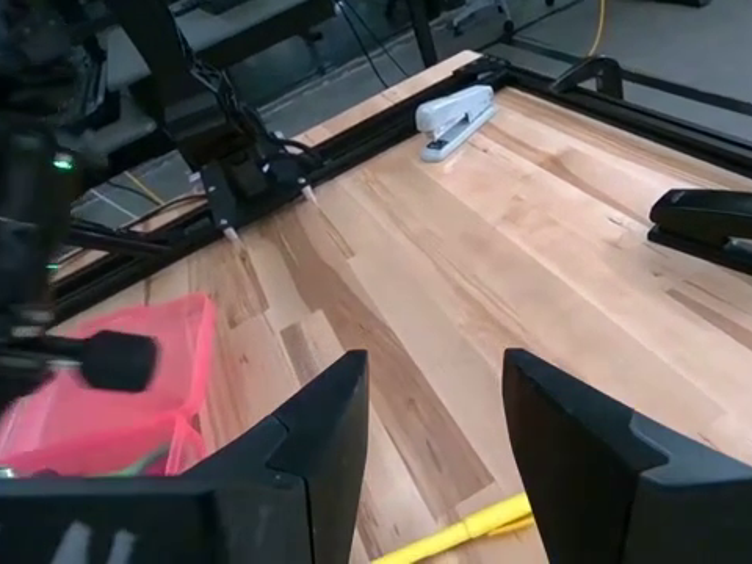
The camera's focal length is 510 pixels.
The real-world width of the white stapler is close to 55 mm.
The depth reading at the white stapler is 609 mm.
